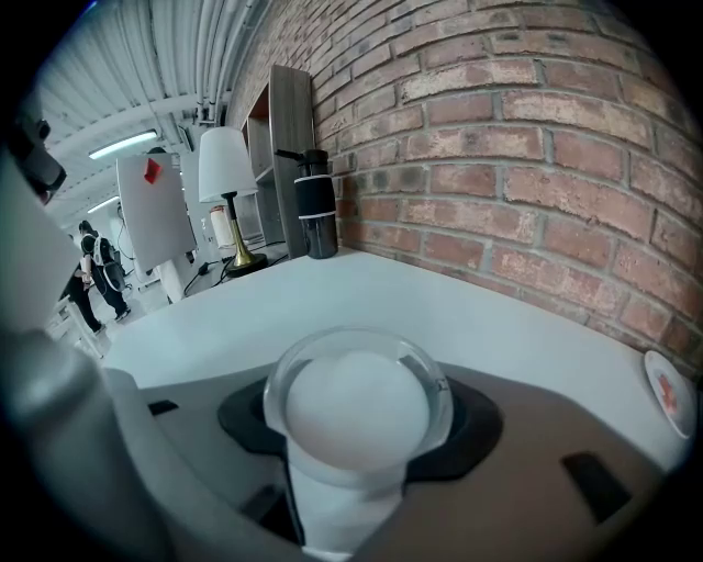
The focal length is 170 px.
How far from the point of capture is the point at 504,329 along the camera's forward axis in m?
0.16

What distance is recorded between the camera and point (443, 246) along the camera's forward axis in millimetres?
276

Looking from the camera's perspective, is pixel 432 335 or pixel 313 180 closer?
pixel 432 335

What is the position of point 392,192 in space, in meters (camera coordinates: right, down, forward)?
(0.073, -0.175, 0.312)

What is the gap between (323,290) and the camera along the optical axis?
27.1 centimetres

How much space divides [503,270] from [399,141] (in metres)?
0.29

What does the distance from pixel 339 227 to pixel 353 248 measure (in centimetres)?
7.9

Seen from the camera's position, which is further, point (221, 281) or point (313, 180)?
point (221, 281)

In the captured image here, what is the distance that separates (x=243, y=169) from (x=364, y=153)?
11.40 inches

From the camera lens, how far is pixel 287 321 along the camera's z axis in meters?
0.20

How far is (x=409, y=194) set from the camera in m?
0.29

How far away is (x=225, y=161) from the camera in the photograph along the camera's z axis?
276 millimetres

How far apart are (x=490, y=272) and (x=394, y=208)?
0.22 m

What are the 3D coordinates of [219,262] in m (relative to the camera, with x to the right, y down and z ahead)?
(-0.505, -0.058, 0.508)

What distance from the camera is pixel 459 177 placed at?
21.2 centimetres

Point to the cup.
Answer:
[356,401]

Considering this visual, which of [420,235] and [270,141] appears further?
[270,141]

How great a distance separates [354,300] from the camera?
241 millimetres
